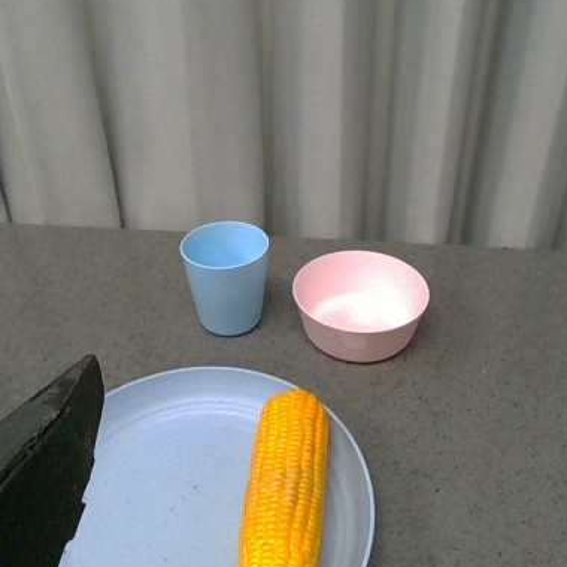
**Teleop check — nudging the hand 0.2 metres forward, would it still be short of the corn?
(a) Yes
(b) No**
(b) No

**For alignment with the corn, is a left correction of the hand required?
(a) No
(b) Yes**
(b) Yes

